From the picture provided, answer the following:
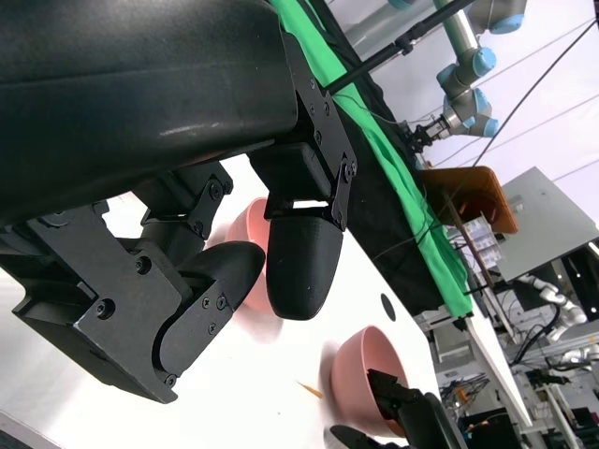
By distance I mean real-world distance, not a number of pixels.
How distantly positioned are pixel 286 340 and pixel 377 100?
3.709 ft

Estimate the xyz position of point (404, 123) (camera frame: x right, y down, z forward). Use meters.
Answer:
(0.418, -0.421, 1.546)

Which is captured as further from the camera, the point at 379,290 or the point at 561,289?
the point at 561,289

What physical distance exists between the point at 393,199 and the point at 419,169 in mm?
592

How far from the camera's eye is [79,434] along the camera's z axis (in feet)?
0.606

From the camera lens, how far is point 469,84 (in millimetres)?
1342

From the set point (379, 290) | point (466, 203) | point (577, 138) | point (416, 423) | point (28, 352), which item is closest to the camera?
point (28, 352)

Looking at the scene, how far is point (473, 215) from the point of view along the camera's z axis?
1243 mm

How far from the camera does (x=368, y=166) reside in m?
0.924

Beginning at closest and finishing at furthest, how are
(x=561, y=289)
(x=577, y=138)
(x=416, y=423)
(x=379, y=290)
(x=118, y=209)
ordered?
(x=118, y=209) → (x=416, y=423) → (x=379, y=290) → (x=577, y=138) → (x=561, y=289)

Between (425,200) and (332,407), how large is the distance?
1.005 metres

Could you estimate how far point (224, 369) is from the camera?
28.7 centimetres

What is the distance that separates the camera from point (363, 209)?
0.976 meters

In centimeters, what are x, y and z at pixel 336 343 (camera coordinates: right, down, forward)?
(4.0, 15.0, 46.7)

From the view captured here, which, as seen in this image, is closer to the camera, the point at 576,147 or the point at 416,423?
the point at 416,423

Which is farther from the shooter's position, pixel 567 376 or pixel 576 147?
pixel 567 376

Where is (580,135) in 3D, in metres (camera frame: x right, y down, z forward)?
(1.567, -0.508, 2.084)

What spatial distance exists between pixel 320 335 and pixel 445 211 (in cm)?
93.8

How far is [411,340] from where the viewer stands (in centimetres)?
74.3

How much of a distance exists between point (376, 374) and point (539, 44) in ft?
7.090

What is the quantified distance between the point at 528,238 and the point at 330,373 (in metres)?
1.461

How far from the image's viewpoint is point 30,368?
0.180 meters

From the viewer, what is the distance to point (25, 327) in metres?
0.186
